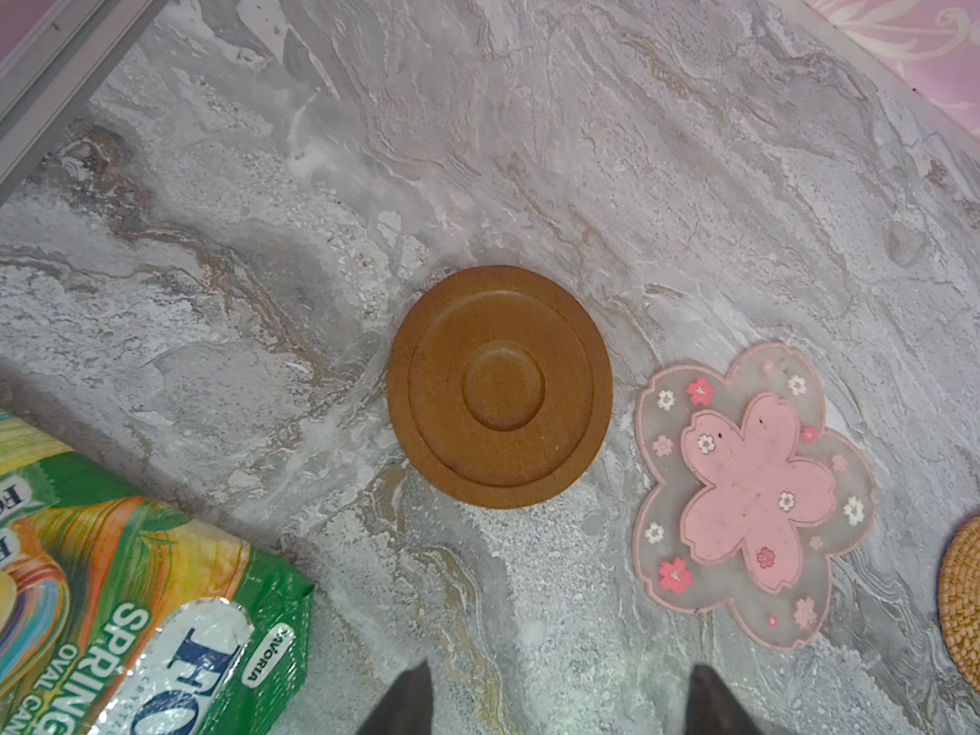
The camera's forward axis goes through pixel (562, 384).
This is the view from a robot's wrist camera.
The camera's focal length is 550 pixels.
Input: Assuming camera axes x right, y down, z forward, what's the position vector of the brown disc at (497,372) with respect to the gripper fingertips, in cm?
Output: (-3.0, -5.5, 17.0)
